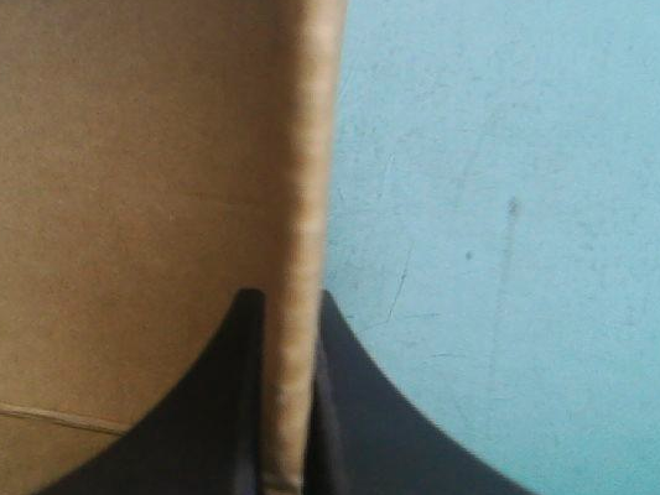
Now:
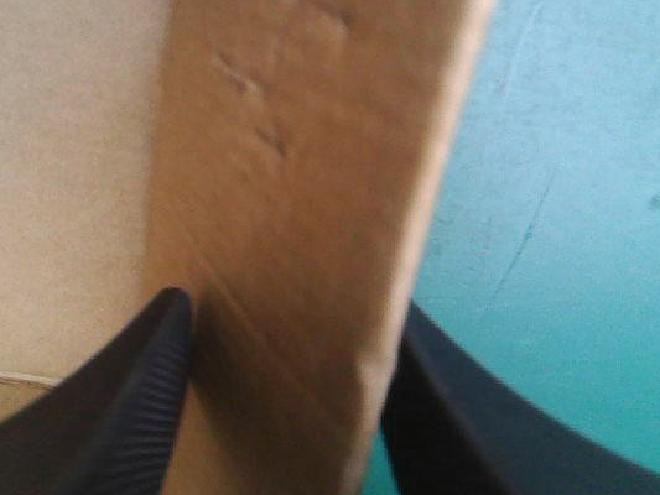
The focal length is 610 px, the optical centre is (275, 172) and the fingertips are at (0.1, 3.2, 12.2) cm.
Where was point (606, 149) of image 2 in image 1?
[438, 227]
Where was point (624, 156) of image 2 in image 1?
[448, 231]
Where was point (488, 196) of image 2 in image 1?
[380, 254]
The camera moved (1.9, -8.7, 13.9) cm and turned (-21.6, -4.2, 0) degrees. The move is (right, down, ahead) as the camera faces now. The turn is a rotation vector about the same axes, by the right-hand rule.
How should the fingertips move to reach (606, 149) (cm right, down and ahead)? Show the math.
Match in image 1: (438, 227)
Lens distortion: small
Corrected for the turn = (438, 227) rotated by (21.6, 4.2, 0) degrees = (495, -10)
Parallax in y = -10 - 149 = -159 px
Pixels from centre = -10 - 172 = -182 px
Depth = (focal length × move down - pixels from centre × move ahead) / parallax = (610 × (-8.7) - (-182) × 13.9) / (-159) = (-5307 - (-2529.8)) / (-159) = -2777.2 / (-159) = 17.5 cm
Right of the camera = (x - centre x) × depth / focal length = (606 - 275) × 17.5 / 610 = 9.5 cm
Down from the camera = (y - centre y) × depth / focal length = (149 - 172) × 17.5 / 610 = -0.7 cm
Offset = (right, down, depth) - fingertips = (9.5, -0.7, 17.5) - (0.1, 3.2, 12.2) = (9.4, -3.9, 5.3) cm
Between the fingers? no
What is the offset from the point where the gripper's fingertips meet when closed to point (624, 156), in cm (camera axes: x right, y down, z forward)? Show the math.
Match in image 1: (448, 231)
Lens distortion: small
Corrected for the turn = (448, 231) rotated by (21.6, 4.2, 0) degrees = (505, -5)
Parallax in y = -5 - 156 = -161 px
Pixels from centre = -5 - 172 = -177 px
Depth = (focal length × move down - pixels from centre × move ahead) / parallax = (610 × (-8.7) - (-177) × 13.9) / (-161) = (-5307 - (-2460.3)) / (-161) = -2846.7 / (-161) = 17.7 cm
Right of the camera = (x - centre x) × depth / focal length = (624 - 275) × 17.7 / 610 = 10.1 cm
Down from the camera = (y - centre y) × depth / focal length = (156 - 172) × 17.7 / 610 = -0.5 cm
Offset = (right, down, depth) - fingertips = (10.1, -0.5, 17.7) - (0.1, 3.2, 12.2) = (10.0, -3.7, 5.5) cm
Between the fingers? no
